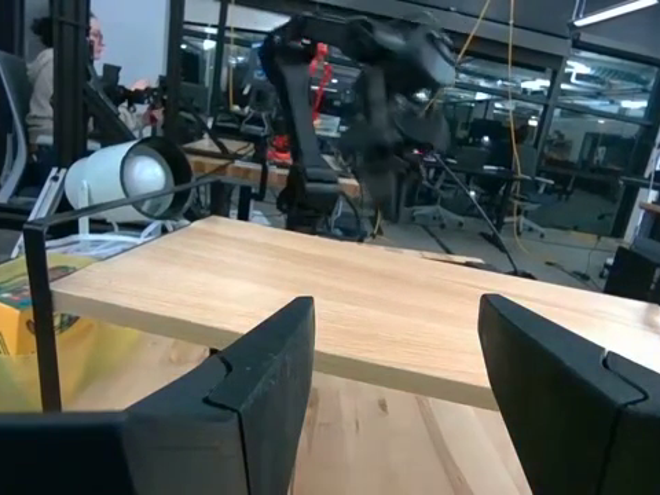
the long wooden board @ x=197, y=286 forward offset from the gripper tips along the tool axis (mm) = 145
TCP advance needed to reach the thin black bar @ x=35, y=228 (mm) = 116
the long wooden board @ x=197, y=286 side-to-side offset from the gripper axis (mm; positive means left) = 109
the thin black bar @ x=35, y=228 side relative to gripper (left/right) = left
